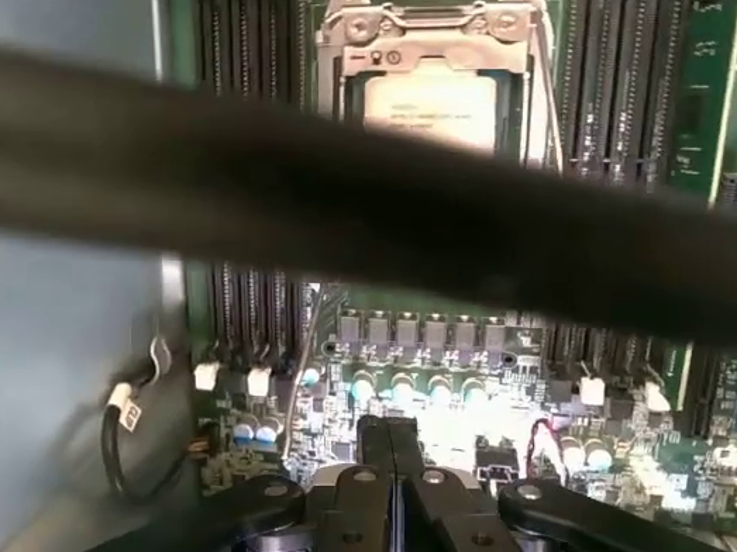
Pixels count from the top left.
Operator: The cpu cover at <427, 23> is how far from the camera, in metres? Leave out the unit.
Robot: 0.175
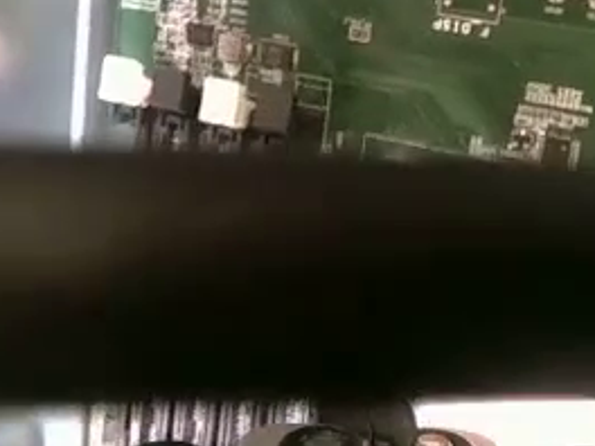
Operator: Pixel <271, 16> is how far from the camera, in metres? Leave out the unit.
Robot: 0.163
